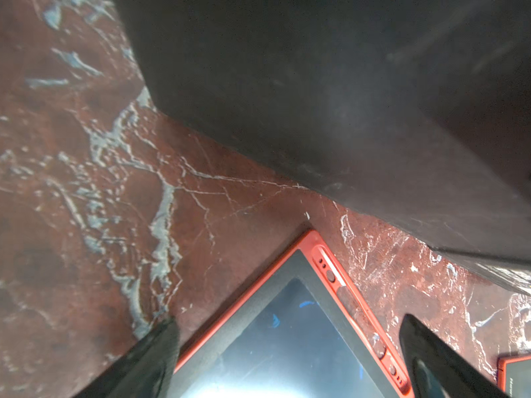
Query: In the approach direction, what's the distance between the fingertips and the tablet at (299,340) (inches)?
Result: 0.6 in
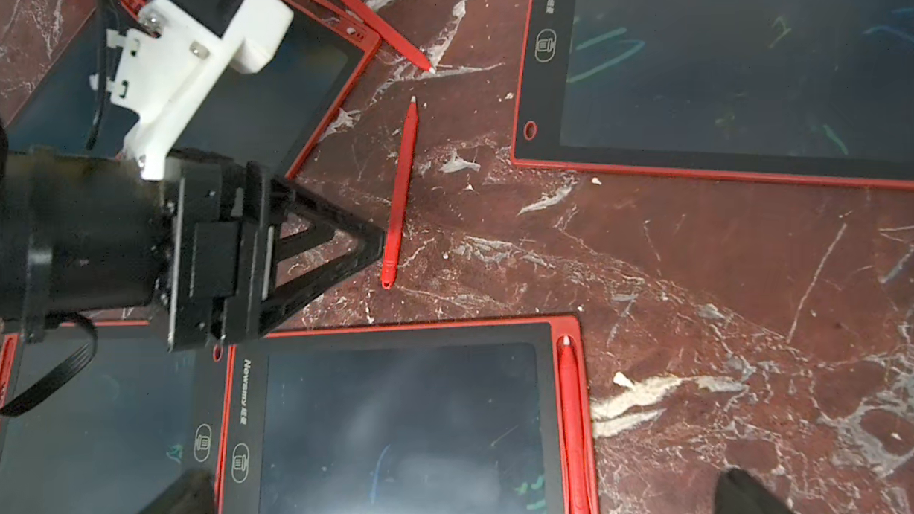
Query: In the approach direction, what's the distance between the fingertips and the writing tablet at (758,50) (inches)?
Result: 8.5 in
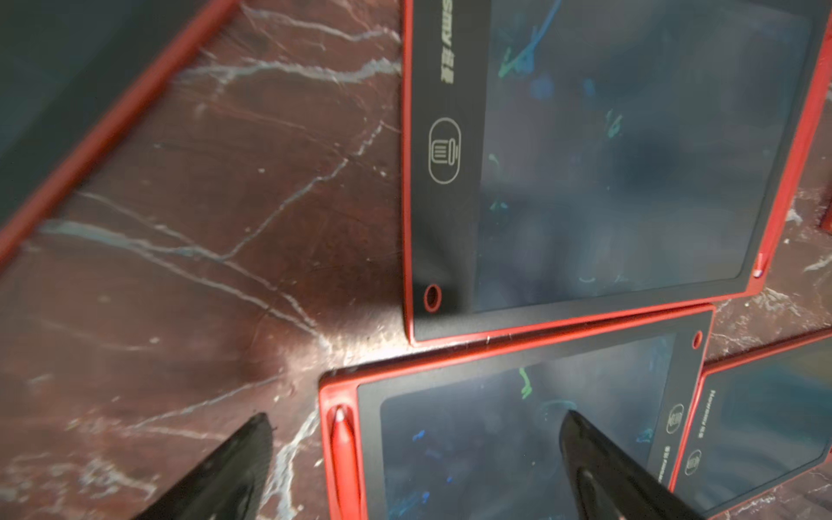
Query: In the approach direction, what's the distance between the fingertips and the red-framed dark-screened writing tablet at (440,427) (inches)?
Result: 1.0 in
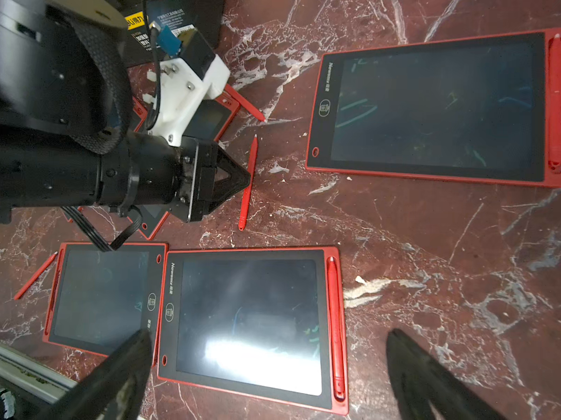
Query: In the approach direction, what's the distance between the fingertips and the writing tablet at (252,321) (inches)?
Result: 4.7 in
